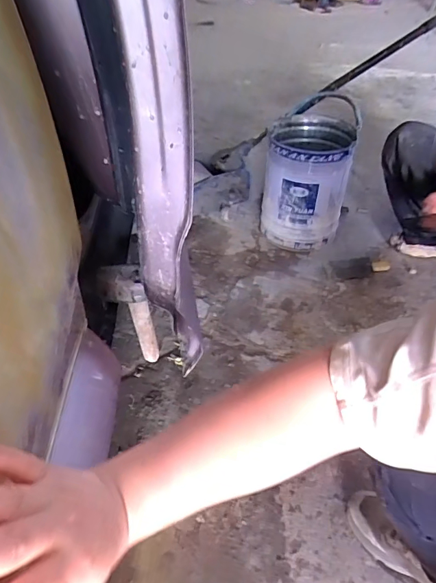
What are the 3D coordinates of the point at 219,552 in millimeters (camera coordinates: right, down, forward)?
(2, 488, 765)

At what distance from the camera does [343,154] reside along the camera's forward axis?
1.212 metres

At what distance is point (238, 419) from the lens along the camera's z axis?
1.166 ft

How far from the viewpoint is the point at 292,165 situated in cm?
124.2

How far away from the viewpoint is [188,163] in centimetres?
42.1

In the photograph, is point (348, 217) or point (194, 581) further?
point (348, 217)

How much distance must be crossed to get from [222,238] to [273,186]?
0.272m

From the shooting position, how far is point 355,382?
13.99 inches

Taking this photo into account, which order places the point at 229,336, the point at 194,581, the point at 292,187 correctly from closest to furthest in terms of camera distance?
1. the point at 194,581
2. the point at 229,336
3. the point at 292,187

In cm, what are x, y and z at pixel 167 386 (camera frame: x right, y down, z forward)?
(-12.6, 23.9, 103.4)

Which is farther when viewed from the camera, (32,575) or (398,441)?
(398,441)

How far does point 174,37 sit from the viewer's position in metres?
0.346

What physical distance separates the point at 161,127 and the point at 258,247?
1.057 meters

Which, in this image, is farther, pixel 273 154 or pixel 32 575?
pixel 273 154

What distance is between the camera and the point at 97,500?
0.278 metres

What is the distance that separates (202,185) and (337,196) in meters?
0.473

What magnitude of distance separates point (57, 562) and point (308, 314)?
106.2 cm

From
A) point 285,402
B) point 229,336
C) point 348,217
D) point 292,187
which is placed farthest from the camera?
point 348,217

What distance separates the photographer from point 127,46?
0.352 m

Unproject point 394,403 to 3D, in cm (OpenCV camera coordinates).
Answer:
(13.7, 8.7, 32.5)

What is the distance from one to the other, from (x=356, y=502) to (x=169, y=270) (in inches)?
24.11

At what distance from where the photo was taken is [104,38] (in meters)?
0.363

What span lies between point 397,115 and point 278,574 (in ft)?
7.756
